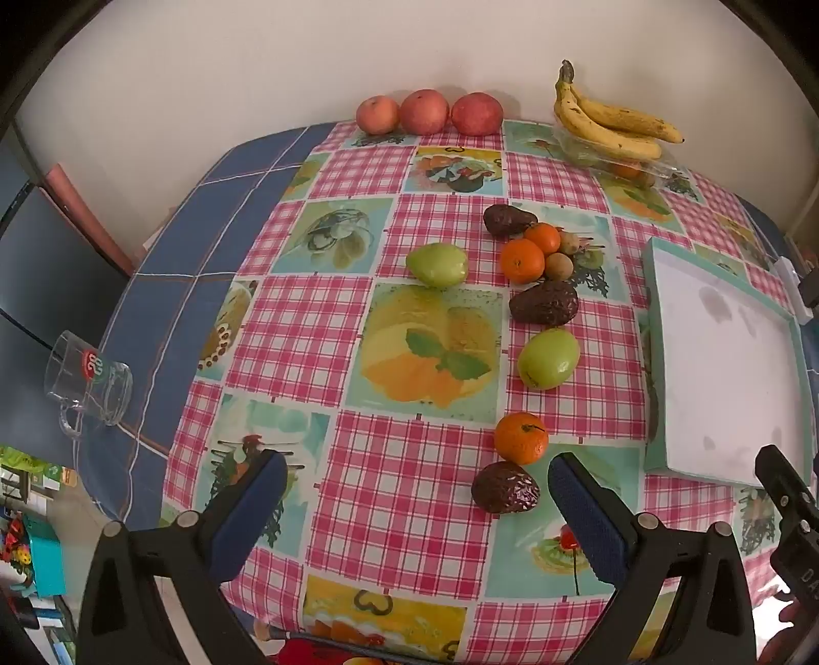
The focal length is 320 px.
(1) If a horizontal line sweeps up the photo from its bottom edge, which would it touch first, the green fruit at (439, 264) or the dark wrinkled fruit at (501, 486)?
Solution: the dark wrinkled fruit
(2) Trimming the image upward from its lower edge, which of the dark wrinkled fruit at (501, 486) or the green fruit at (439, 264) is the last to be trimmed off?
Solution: the green fruit
